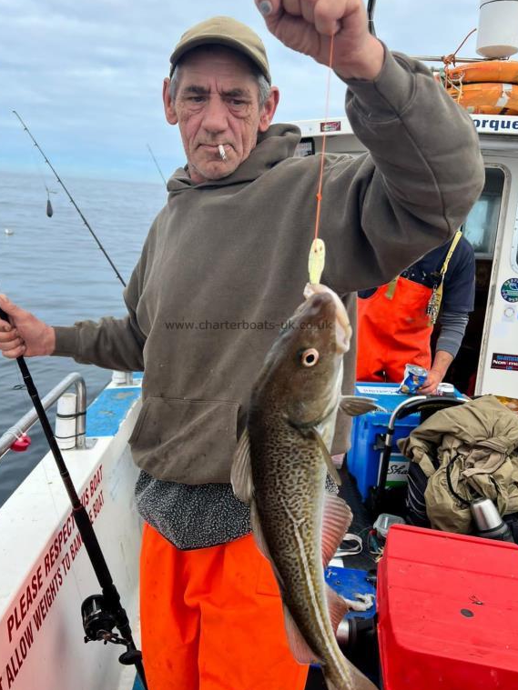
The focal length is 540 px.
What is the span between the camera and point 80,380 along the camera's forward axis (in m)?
3.23

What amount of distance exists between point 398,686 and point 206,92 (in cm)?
230

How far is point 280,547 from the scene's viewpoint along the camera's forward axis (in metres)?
1.73

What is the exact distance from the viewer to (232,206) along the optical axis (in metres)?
2.10

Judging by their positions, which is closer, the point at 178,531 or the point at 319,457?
the point at 319,457

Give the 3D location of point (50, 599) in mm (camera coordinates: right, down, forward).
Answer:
(-963, 1175, 2528)

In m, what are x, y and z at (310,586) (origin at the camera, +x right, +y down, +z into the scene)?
(0.16, 0.77, 1.75)

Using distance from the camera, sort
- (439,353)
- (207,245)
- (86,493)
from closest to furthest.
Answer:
(207,245), (86,493), (439,353)

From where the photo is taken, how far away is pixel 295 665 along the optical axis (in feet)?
7.10

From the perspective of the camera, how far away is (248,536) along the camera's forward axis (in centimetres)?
216

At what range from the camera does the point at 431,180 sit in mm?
1483

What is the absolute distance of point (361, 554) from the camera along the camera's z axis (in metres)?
4.14

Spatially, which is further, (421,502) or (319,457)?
(421,502)

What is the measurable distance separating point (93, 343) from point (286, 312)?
1285 millimetres

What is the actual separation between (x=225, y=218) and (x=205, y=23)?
0.72 metres

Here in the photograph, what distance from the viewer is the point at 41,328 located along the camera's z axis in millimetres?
2691

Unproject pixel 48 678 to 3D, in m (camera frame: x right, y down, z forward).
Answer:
(-0.93, 1.47, 2.42)

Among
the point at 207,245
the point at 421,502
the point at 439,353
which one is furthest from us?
the point at 439,353

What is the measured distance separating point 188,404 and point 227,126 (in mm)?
1095

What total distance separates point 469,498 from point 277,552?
222 cm

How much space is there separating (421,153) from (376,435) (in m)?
3.50

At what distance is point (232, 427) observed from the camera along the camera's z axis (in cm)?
202
